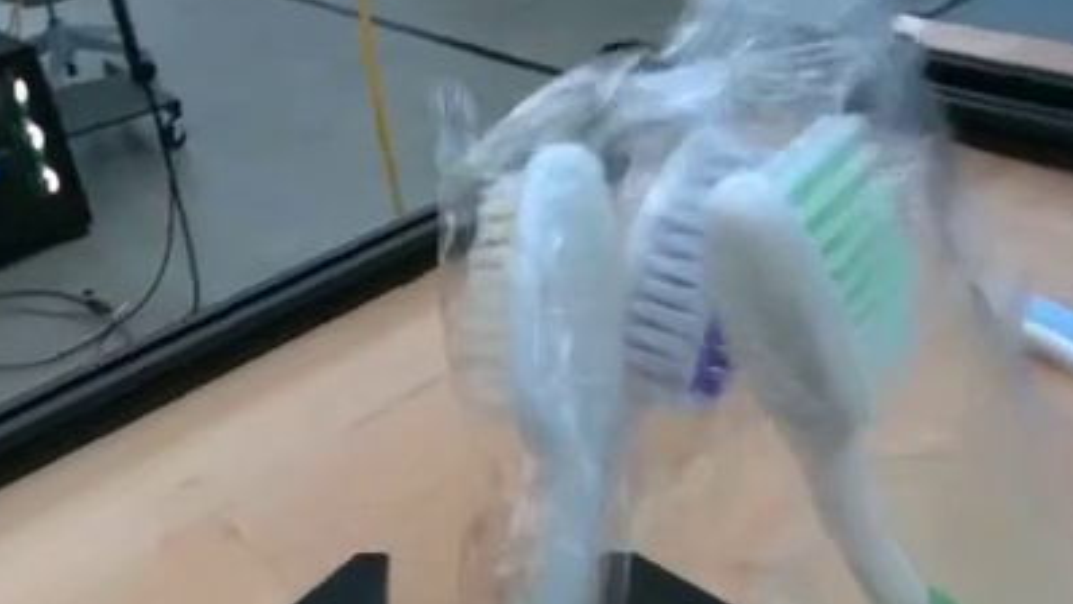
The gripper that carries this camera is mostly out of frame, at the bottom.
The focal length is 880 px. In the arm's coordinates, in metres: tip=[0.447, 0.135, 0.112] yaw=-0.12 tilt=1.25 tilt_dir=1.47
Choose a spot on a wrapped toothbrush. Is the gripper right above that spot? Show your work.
Wrapped toothbrush: at (551, 478)
Spot straight below the gripper: below the image
Gap right in the image ≈ 0.008 m
Gap up in the image ≈ 0.004 m
Image right, in the arm's axes = (cos(yaw), sin(yaw)) = (cos(-0.12), sin(-0.12)) = (0.993, -0.120)
Image up, in the arm's axes = (-sin(yaw), cos(yaw)) = (0.120, 0.993)
Move = gap right × image right + gap up × image up = 0.008 × (0.993, -0.120) + 0.004 × (0.120, 0.993) = (0.008, 0.003) m
Target = tip + move = (0.447, 0.135) + (0.008, 0.003) = (0.455, 0.138) m
Distance to move = √(0.008² + 0.003²) = 0.009 m
Lined up (within 0.02 m)? 0.009 < 0.02, so yes
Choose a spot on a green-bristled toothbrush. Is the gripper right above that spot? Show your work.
Green-bristled toothbrush: at (807, 289)
Spot straight below the gripper: below the image
Gap right in the image ≈ 0.038 m
Gap up in the image ≈ 0.017 m
Image right, in the arm's axes = (cos(yaw), sin(yaw)) = (cos(-0.12), sin(-0.12)) = (0.993, -0.120)
Image up, in the arm's axes = (-sin(yaw), cos(yaw)) = (0.120, 0.993)
Move = gap right × image right + gap up × image up = 0.038 × (0.993, -0.120) + 0.017 × (0.120, 0.993) = (0.040, 0.012) m
Target = tip + move = (0.447, 0.135) + (0.040, 0.012) = (0.487, 0.147) m
Distance to move = √(0.040² + 0.012²) = 0.042 m
Lined up (within 0.02 m)? 0.042 ≥ 0.02, so no
